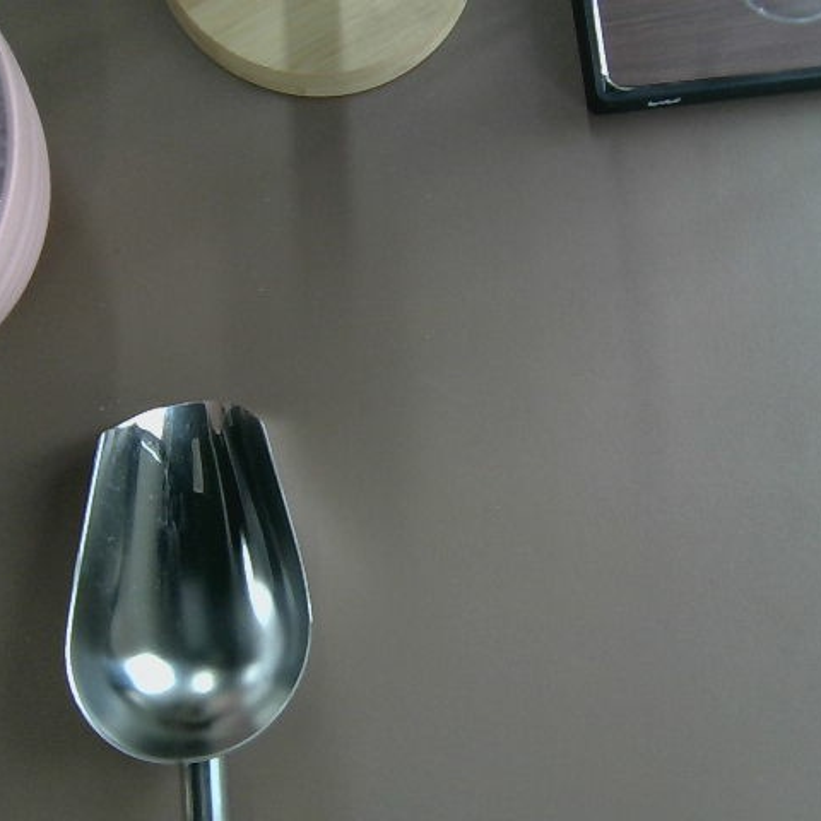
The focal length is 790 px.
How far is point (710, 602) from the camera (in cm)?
37.1
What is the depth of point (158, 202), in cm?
36.2
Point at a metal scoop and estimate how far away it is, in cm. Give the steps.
Position in the image: (189, 608)
Edge pixels: (171, 762), (218, 404)
Span in the image = sqrt((218 - 171)^2 + (762 - 404)^2) = 361 px
Real span: about 14.7 cm
Depth = focal length * real span / span in the image = 790 * 14.7 / 361 = 32.2 cm
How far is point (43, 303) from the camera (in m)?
0.357
